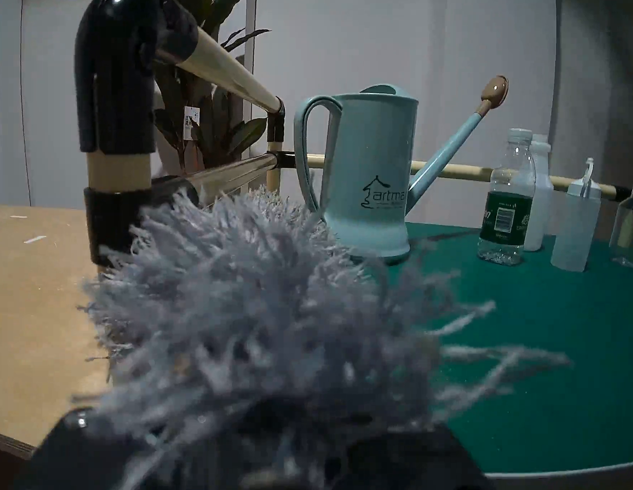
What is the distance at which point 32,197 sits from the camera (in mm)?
1685

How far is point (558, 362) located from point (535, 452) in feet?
0.355

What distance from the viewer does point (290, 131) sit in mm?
1641

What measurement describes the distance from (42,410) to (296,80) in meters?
1.639

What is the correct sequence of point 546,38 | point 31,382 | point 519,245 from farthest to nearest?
1. point 546,38
2. point 519,245
3. point 31,382

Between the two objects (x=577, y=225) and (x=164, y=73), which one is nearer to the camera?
(x=577, y=225)

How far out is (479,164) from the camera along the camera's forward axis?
150.6 cm

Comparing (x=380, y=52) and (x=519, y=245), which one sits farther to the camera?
(x=380, y=52)

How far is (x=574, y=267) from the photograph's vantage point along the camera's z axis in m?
0.503

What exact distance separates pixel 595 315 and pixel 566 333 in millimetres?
81

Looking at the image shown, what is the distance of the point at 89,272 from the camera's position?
403 millimetres

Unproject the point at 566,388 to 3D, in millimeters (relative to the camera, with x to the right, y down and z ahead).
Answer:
(181, 101, 238)

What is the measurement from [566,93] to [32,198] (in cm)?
284.4

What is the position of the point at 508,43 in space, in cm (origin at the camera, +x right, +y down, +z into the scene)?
(79.9, -81.3, 136.9)

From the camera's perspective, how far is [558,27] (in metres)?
1.513

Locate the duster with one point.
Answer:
(255, 323)

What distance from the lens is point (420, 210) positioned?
1.579 meters

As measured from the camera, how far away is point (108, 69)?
0.383ft
